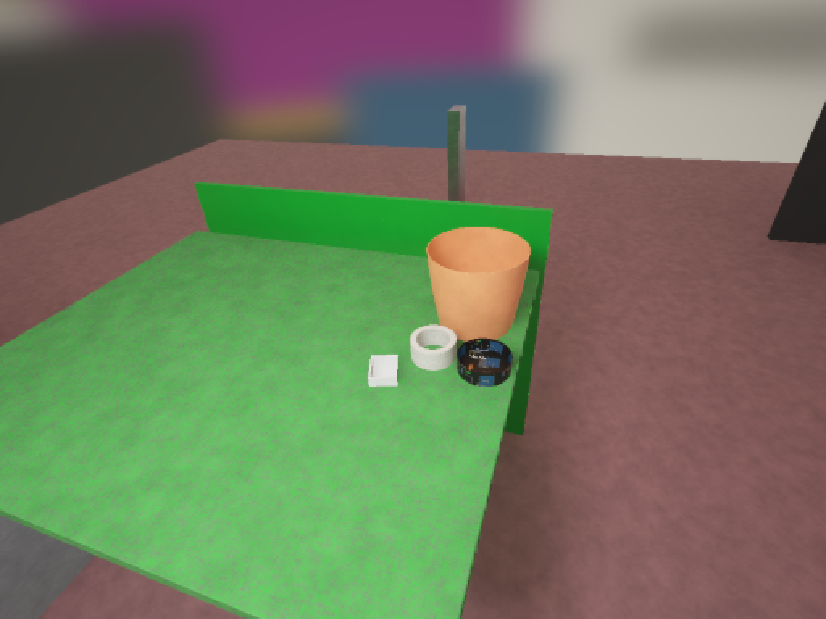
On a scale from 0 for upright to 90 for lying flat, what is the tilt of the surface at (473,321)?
9°.
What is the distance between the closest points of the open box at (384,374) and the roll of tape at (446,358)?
1.2 inches.
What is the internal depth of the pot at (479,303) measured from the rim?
7.6 inches.
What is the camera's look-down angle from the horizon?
34°.
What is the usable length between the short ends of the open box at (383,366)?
2.6 inches.
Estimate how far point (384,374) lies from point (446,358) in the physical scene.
5.4 inches.
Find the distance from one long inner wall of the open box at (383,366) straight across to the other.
2.1 inches.
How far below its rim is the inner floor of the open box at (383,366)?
0.8 inches.
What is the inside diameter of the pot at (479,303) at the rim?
8.9 inches.
